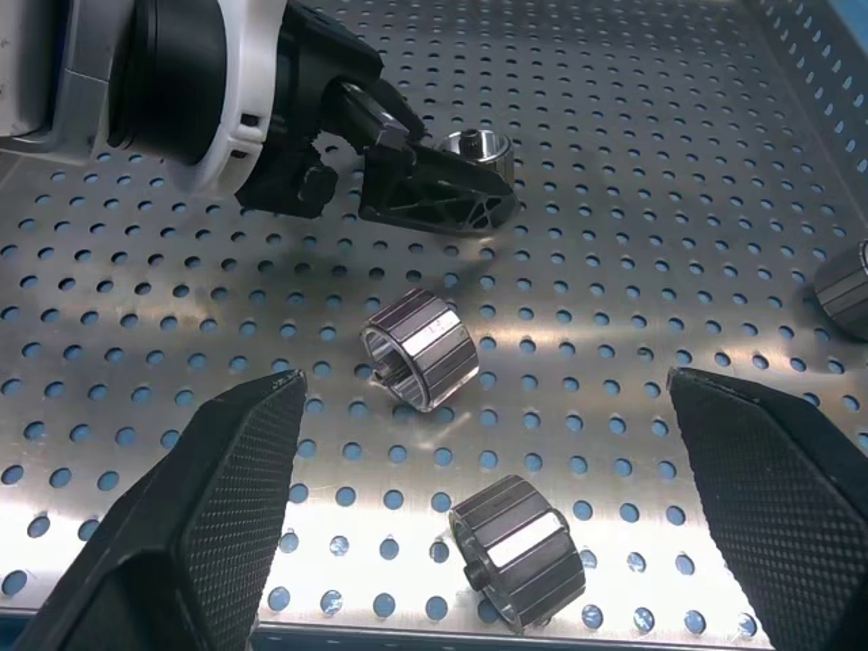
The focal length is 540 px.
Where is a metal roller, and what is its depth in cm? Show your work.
Location: (421, 346)
Opposite edges: (384, 308), (452, 391)
Span in the image = √((452 - 384)² + (391 - 308)²) = 107 px
Actual span ≈ 3.8 cm
Distance from the camera = focal length · actual span / span in the image = 540 · 3.8 / 107 = 19.2 cm
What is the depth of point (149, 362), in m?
0.210
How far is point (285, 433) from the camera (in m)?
0.092
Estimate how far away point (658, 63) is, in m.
0.380
